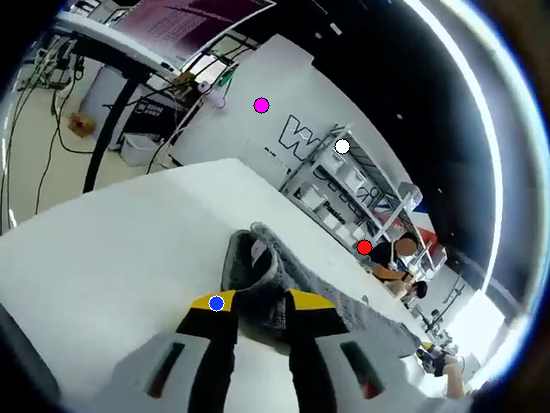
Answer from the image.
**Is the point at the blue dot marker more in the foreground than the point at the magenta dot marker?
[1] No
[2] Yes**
[2]

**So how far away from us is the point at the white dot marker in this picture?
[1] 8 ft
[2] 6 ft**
[1]

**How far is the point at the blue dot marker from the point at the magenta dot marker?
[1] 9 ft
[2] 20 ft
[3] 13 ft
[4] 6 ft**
[1]

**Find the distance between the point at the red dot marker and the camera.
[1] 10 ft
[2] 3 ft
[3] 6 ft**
[3]

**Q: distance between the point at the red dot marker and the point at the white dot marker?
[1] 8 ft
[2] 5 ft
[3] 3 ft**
[2]

